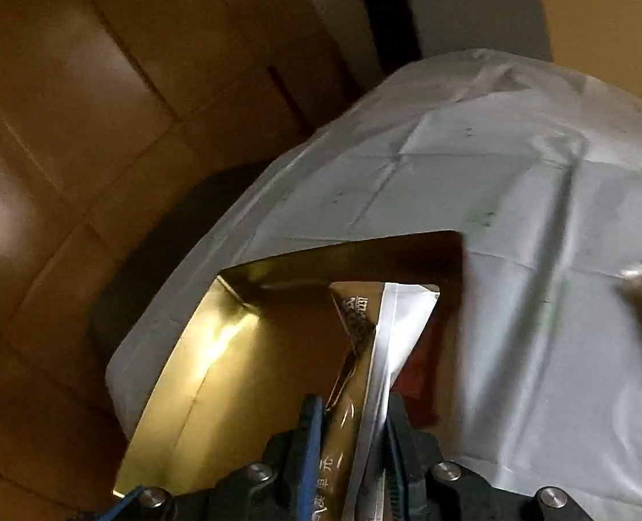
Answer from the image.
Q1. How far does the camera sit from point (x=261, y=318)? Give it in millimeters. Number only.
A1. 372

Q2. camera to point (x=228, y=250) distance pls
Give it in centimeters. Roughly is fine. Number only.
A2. 52

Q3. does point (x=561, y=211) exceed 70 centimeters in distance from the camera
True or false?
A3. False.

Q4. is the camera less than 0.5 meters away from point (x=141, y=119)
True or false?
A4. False.

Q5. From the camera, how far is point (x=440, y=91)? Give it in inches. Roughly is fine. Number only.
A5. 25

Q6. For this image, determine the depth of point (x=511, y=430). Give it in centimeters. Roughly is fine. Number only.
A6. 17

